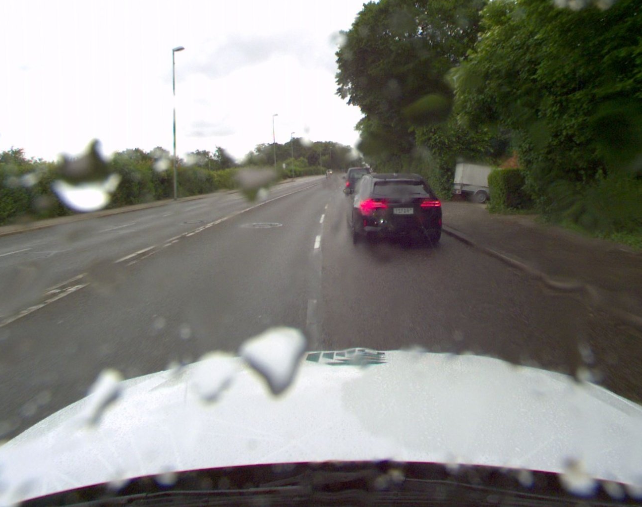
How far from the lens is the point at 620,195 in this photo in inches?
322

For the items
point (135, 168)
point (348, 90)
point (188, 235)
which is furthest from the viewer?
point (348, 90)

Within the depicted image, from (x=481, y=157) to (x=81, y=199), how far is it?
748 inches

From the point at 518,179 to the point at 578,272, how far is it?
333 inches

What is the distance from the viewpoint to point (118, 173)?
91.1 feet

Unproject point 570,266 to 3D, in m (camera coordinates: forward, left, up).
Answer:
(6.81, -3.54, -0.16)

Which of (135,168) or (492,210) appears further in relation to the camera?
(135,168)

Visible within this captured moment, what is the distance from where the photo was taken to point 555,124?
951 cm

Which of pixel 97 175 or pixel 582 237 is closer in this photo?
pixel 582 237

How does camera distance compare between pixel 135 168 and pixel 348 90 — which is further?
pixel 348 90

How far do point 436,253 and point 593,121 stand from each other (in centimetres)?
396

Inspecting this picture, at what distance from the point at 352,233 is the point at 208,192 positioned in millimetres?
36513

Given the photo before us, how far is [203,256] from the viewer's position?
9.18 m

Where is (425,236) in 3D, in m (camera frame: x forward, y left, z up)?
(9.27, -2.02, 0.34)

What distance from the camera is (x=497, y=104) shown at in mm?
11195

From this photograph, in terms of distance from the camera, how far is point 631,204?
797 centimetres

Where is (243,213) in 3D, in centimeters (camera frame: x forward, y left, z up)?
(1825, 289, 154)

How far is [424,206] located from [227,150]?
58.3 metres

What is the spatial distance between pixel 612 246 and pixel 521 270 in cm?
202

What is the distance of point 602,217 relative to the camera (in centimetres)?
878

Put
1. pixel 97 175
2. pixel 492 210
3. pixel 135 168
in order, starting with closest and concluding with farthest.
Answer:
pixel 492 210, pixel 97 175, pixel 135 168

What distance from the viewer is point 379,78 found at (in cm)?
2848

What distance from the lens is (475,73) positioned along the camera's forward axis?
37.5 feet
